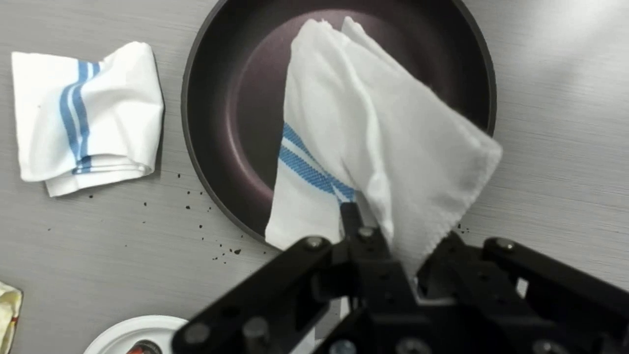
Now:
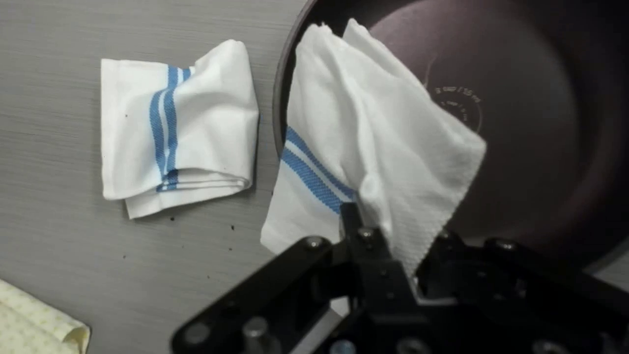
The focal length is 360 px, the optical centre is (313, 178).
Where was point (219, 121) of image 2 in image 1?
[126, 113]
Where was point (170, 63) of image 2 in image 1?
[81, 57]
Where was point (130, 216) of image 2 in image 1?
[50, 194]
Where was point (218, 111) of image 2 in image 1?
[125, 105]
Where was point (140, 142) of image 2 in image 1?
[54, 131]
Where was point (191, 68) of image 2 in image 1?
[101, 63]
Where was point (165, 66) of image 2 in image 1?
[75, 61]
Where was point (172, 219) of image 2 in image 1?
[90, 197]
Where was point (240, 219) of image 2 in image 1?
[151, 196]
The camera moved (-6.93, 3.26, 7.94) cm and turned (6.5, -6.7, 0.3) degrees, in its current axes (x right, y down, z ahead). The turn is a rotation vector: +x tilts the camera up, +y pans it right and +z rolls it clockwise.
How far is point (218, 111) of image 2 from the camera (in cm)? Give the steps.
Match in image 1: (125, 105)
Lens distortion: small
Without the rotation = (125, 105) rotated by (-6.5, 6.7, -0.3) degrees = (178, 150)
Parallax in x = 178 - 218 = -40 px
Pixels from centre = 178 - 313 = -135 px
Depth = (focal length × move right - pixels from centre × move ahead) / parallax = (360 × (-6.93) - (-135) × 7.94) / (-40) = (-2494.8 - (-1071.9)) / (-40) = -1422.9 / (-40) = 35.6 cm
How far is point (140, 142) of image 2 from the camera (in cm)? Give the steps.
Match in image 1: (54, 131)
Lens distortion: small
Without the rotation = (54, 131) rotated by (-6.5, 6.7, -0.3) degrees = (115, 175)
Parallax in y = 175 - 142 = 33 px
Pixels from centre = 175 - 178 = -3 px
Depth = (focal length × move down - pixels from centre × move ahead) / parallax = (360 × 3.26 - (-3) × 7.94) / 33 = (1173.6 - (-23.82)) / 33 = 1197.42 / 33 = 36.3 cm
